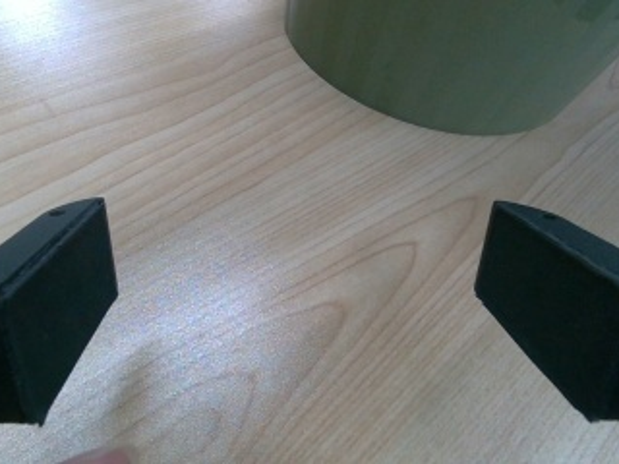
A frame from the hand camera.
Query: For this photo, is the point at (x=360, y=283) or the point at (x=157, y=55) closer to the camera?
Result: point at (x=360, y=283)
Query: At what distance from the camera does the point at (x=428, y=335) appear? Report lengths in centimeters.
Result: 13.8
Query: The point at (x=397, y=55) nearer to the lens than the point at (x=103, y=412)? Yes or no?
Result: No.
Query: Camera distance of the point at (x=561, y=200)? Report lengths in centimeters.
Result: 18.7
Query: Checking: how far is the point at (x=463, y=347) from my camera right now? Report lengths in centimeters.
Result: 13.9
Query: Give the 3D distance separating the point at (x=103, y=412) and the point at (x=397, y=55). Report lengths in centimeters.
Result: 16.4
